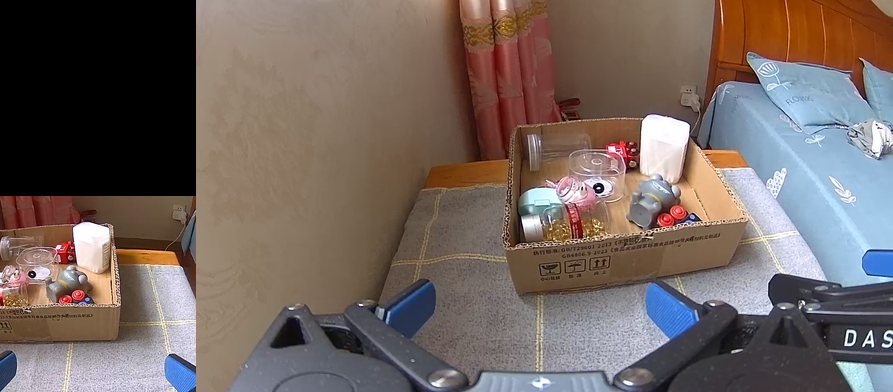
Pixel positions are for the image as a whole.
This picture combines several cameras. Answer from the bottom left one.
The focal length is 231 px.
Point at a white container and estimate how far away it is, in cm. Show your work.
Location: (91, 247)
Opposite edges: (91, 222), (93, 272)
Apparent span = sqrt((93 - 91)^2 + (272 - 222)^2) = 50 px
True span: about 9.4 cm
Distance from the camera = focal length * true span / apparent span = 231 * 9.4 / 50 = 43.4 cm
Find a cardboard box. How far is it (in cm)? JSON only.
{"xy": [43, 324], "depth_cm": 30.9}
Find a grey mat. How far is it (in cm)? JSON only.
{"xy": [161, 305], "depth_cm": 39.2}
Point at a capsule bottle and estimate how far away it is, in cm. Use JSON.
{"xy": [0, 297], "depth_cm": 33.6}
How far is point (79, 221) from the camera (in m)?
1.25
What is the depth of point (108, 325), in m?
0.31
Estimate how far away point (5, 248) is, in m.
0.44
